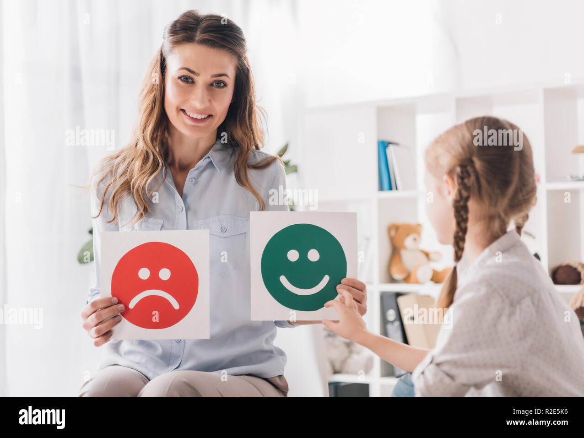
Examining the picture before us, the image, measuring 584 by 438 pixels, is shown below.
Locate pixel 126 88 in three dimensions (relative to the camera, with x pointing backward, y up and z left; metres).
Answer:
(-2.05, 0.50, 0.63)

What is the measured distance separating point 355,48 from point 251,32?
20.5 inches

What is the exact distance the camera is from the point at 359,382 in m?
2.15

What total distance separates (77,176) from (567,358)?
161cm

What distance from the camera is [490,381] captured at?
2.93ft

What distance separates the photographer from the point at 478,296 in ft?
2.91

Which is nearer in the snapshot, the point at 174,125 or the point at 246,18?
the point at 174,125

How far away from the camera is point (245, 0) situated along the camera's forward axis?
2631 mm

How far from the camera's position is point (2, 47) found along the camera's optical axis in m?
1.72

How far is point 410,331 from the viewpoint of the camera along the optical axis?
79.2 inches

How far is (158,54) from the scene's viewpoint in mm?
1202

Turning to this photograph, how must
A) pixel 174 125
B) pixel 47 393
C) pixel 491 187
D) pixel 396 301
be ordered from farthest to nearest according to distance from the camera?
pixel 396 301 > pixel 47 393 > pixel 174 125 > pixel 491 187

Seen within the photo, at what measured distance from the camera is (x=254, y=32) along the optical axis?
8.76 ft

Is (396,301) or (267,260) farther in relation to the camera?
(396,301)

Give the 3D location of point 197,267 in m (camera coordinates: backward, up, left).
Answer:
(-1.01, -0.09, 0.18)

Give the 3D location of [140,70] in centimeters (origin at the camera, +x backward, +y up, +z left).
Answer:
(-210, 58, 59)

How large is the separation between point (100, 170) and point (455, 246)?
2.55 ft

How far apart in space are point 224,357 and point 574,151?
56.9 inches

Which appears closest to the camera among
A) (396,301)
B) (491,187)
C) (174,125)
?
(491,187)

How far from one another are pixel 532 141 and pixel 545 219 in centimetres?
41

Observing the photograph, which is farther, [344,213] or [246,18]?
[246,18]

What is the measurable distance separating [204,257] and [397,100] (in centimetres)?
135

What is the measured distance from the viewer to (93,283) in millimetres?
1850
